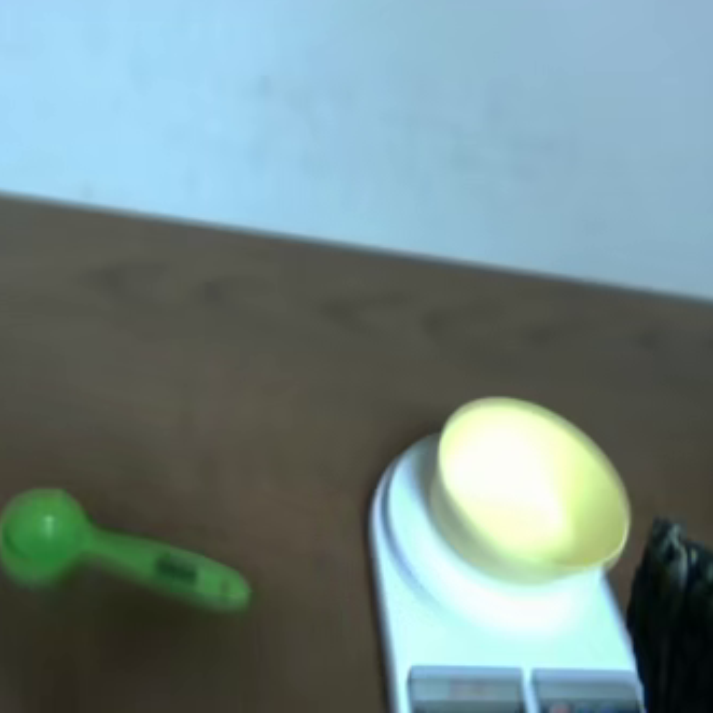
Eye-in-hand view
Query: Cropping away the half of the image without the green measuring spoon at [52, 539], which half would be kept, left or right?
Result: left
Query: Which side of the frame should the arm head for if it wants to avoid the white scale at [502, 647]: right or left?
Result: left
Query: The pale yellow bowl at [526, 500] should sit in the middle of the final image. Adding canvas is not allowed, only trimming: which side, left or right?
Result: left
